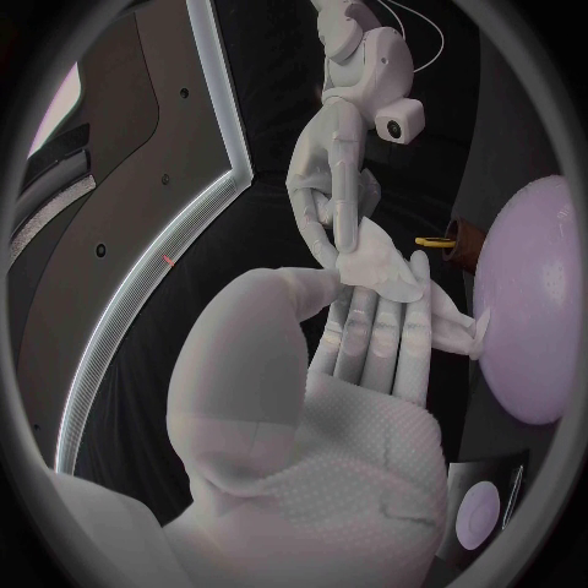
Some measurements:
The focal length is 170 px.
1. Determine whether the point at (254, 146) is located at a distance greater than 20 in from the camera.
yes
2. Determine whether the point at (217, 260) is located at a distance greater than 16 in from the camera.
yes
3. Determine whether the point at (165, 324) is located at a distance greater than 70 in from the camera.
no
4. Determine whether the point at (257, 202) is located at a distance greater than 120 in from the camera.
no
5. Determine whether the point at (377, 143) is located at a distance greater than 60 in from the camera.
no
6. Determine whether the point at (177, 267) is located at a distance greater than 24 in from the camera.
yes
